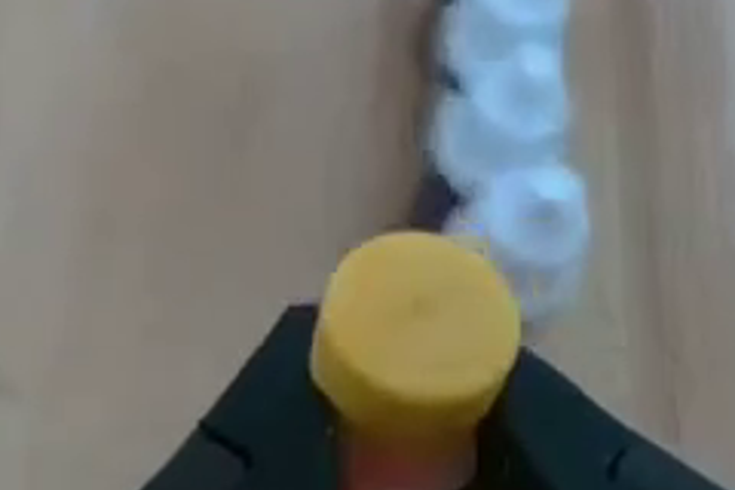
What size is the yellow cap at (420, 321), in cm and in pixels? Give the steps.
Physical span ≈ 1.7 cm
Opposite edges: (391, 439), (442, 237)
Span in pixels = sqrt((442 - 391)^2 + (439 - 237)^2) = 208 px
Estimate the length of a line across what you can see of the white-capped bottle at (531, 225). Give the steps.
Physical span ≈ 1.8 cm
Opposite edges: (494, 179), (579, 284)
Span in pixels = sqrt((579 - 494)^2 + (284 - 179)^2) = 135 px
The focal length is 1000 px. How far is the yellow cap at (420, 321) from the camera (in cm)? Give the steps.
Depth = focal length * physical span / span in pixels = 1000 * 1.7 / 208 = 8.2 cm
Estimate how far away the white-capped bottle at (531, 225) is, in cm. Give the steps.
Depth = focal length * physical span / span in pixels = 1000 * 1.8 / 135 = 13.3 cm
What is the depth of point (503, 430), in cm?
7.6
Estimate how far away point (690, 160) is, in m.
0.189
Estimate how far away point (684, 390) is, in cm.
16.4
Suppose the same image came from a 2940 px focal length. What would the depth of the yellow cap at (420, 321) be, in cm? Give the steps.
Depth = focal length * physical span / span in pixels = 2940 * 1.7 / 208 = 24.0 cm
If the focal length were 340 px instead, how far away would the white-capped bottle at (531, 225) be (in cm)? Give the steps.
Depth = focal length * physical span / span in pixels = 340 * 1.8 / 135 = 4.5 cm
